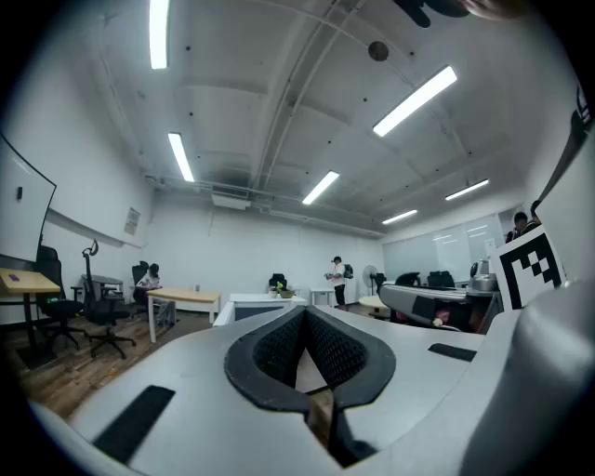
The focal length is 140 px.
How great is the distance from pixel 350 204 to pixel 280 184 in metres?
2.794

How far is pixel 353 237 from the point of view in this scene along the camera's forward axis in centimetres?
551.6

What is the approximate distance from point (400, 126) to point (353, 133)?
102.9 centimetres

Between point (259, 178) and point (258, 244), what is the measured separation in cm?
187.8

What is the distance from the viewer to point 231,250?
368.9cm

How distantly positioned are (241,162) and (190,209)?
2.116 m

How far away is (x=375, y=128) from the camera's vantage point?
1.422m

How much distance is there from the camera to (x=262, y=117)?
187.6cm

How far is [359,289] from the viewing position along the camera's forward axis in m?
5.029

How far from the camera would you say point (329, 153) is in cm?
295.1

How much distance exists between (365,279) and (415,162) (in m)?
4.165

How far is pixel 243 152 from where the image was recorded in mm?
2663

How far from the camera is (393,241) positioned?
5372 mm

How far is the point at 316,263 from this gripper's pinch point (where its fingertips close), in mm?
4586

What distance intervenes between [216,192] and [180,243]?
5.699 ft

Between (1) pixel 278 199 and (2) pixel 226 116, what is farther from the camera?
(1) pixel 278 199

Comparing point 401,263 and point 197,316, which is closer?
point 197,316

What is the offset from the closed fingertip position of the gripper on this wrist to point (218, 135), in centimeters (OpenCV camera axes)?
(-160.3, -205.8, 204.6)

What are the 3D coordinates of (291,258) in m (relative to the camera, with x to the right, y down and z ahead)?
(-0.287, 0.658, 4.313)

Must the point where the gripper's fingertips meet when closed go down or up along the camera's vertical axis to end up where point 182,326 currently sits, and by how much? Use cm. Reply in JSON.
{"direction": "down", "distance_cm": 170.9}

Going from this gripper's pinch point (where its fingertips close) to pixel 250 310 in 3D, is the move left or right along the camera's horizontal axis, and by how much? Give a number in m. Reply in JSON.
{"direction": "left", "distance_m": 0.296}

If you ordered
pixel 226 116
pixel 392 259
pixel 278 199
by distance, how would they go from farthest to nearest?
pixel 392 259 > pixel 278 199 > pixel 226 116

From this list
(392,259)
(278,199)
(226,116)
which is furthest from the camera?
(392,259)

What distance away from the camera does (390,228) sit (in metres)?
5.556

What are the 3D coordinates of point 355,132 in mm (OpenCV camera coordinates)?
(1086, -2092, 2302)

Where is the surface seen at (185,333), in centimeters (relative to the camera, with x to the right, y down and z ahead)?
(-206.7, 171.9, 180.5)

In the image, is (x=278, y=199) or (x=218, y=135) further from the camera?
(x=278, y=199)
